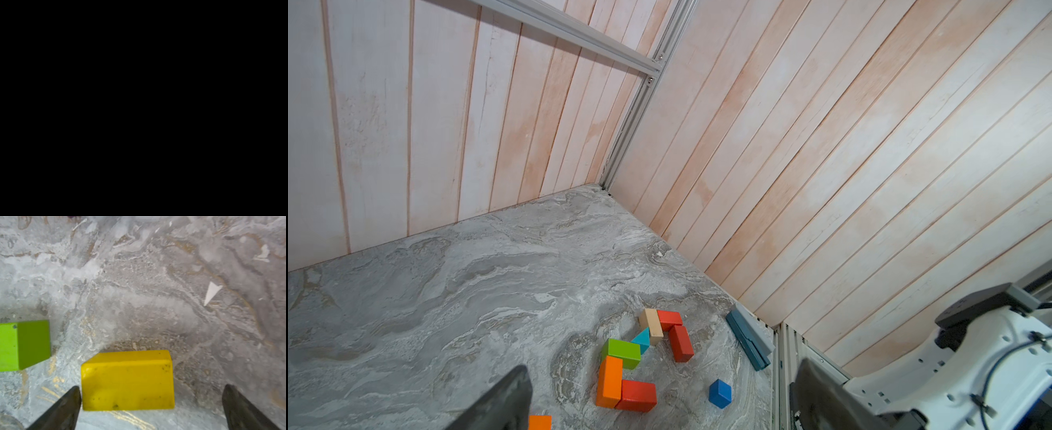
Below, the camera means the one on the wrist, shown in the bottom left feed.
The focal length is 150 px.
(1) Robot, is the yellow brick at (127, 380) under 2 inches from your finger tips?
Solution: yes
